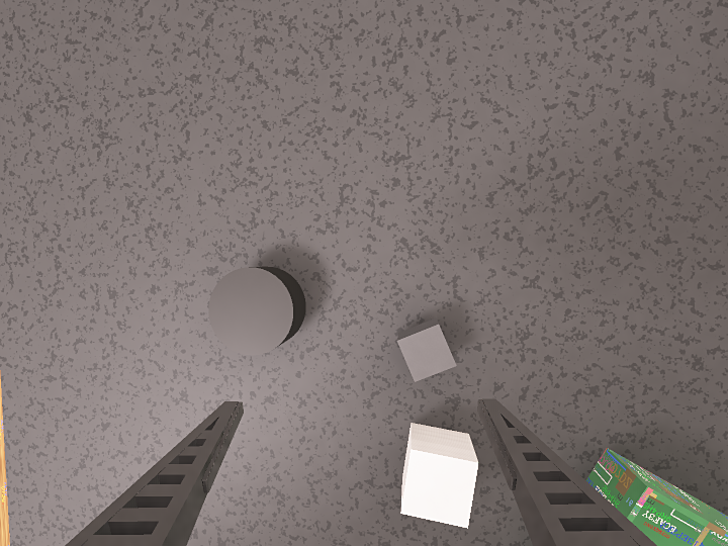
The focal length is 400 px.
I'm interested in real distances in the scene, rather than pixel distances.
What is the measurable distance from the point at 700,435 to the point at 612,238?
0.114 metres

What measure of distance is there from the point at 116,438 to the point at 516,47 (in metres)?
0.331

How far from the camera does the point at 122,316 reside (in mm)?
249

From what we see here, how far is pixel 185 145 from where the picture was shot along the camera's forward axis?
24.1 centimetres

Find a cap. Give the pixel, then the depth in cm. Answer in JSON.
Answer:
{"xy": [256, 309], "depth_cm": 21.2}

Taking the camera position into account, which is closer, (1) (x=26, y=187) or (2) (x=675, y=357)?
(2) (x=675, y=357)

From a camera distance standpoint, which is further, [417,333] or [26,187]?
[26,187]

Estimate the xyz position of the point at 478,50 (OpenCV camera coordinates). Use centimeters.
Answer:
(6.3, -12.2, 21.9)

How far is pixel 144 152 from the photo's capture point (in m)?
0.244

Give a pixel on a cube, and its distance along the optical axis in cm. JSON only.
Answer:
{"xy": [426, 350], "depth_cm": 20.4}

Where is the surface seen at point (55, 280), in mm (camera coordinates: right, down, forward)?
(-197, 5, 254)

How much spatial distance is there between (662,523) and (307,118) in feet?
0.963

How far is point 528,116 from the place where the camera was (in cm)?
21.7

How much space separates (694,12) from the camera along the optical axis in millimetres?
206

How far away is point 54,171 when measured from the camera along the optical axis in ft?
0.826

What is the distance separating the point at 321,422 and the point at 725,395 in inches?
8.57

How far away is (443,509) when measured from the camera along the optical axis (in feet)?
0.641

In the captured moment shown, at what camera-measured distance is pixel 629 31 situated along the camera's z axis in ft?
0.687

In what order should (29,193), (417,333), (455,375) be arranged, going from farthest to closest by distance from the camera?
(29,193) > (455,375) > (417,333)
